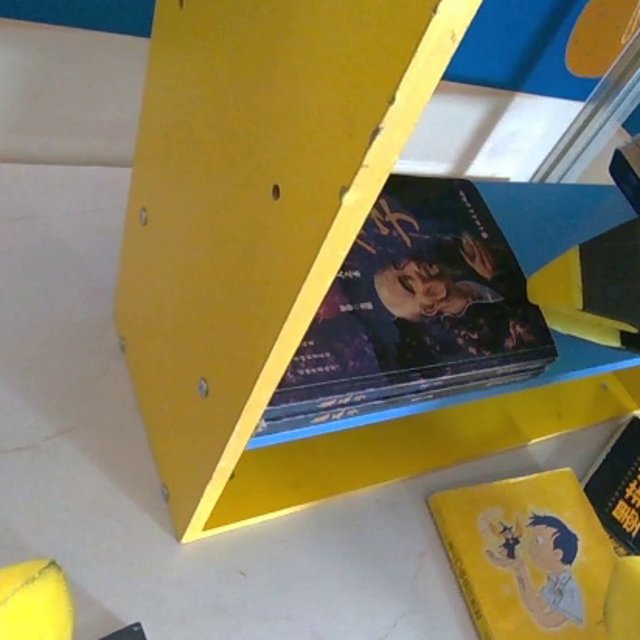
Where would the dark portrait-cover book at (x=426, y=313) land, bottom or top, once the image is given a quarter-turn clockwise?
bottom
If the gripper drifted off the dark portrait-cover book at (x=426, y=313) and ended up over the yellow cartoon book at (x=530, y=549), which way did it drift, right or left?
right
If the gripper and the yellow cartoon book at (x=530, y=549) were listed in the camera's left-to-right order, would the yellow cartoon book at (x=530, y=549) come last?
yes
